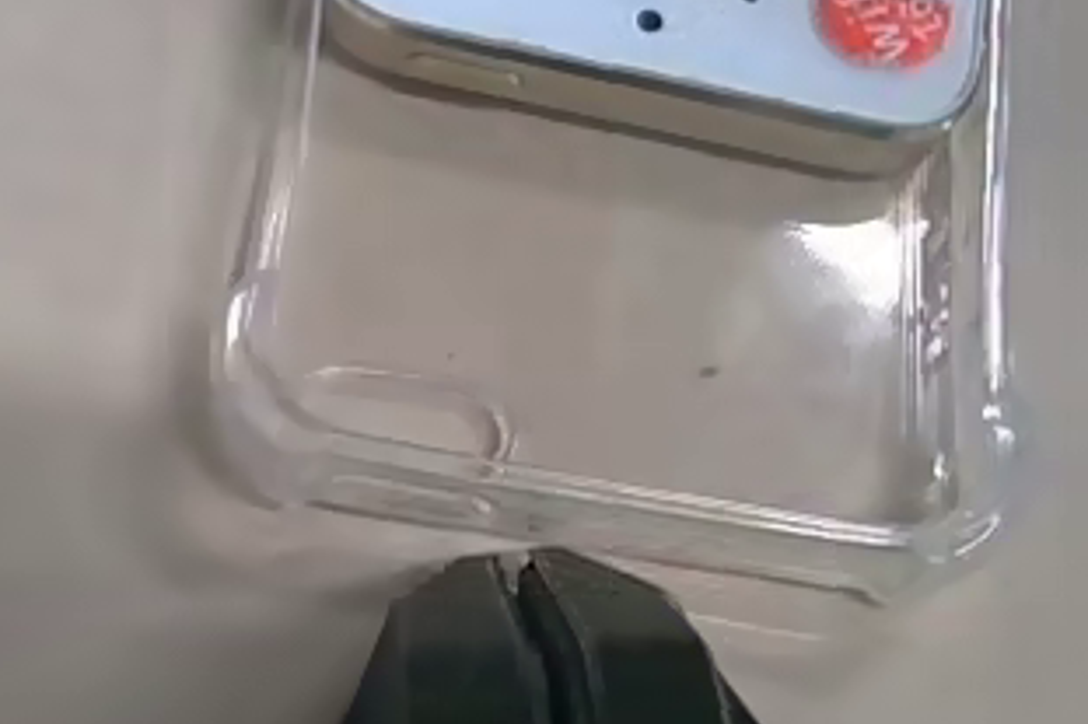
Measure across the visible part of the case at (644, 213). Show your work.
Physical size ~ 6.1 cm
Edges: (257, 175), (998, 249)
Size in pixels = sqrt((998 - 257)**2 + (249 - 175)**2) = 745 px
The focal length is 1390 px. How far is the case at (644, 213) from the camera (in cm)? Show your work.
Distance = focal length * physical size / size in pixels = 1390 * 6.1 / 745 = 11.4 cm
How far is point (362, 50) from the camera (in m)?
0.110
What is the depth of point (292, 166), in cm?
10.9
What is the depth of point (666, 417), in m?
0.107
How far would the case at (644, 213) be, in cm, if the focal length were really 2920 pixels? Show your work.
Distance = focal length * physical size / size in pixels = 2920 * 6.1 / 745 = 23.9 cm
